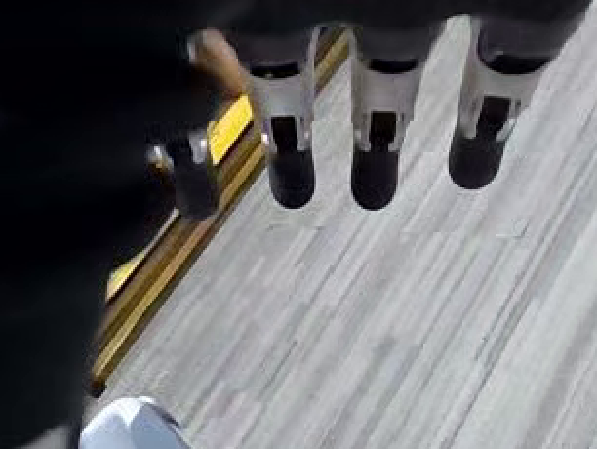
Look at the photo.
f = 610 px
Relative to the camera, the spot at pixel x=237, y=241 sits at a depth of 164.3 centimetres.
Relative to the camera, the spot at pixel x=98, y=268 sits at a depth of 8.0 centimetres.
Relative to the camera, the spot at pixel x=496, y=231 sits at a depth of 98.3 centimetres.
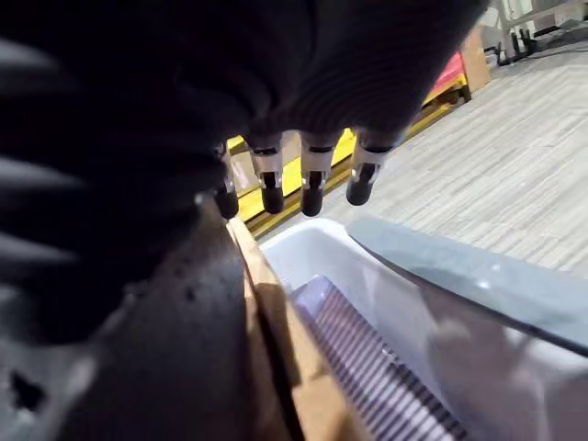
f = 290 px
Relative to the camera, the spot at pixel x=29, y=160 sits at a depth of 7.2 centimetres.
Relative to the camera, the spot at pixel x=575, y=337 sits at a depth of 13.1 centimetres.
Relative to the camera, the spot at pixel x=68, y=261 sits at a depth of 7.7 centimetres.
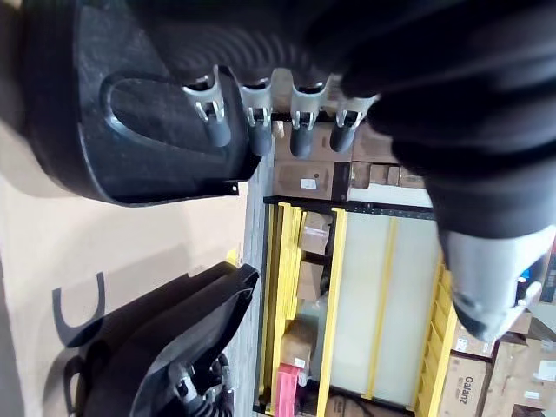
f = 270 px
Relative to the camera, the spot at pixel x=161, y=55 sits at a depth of 8.2 centimetres.
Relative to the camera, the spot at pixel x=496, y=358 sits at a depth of 154.9 centimetres.
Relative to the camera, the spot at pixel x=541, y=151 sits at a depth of 7.4 centimetres.
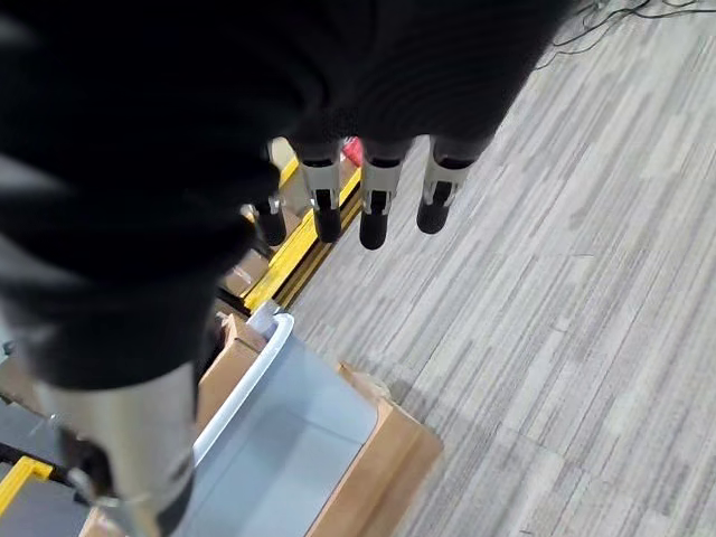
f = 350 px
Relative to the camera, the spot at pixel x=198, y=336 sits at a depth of 8.8 centimetres.
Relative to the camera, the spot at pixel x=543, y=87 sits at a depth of 142.8 centimetres.
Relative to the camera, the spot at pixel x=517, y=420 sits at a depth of 69.1 centimetres.
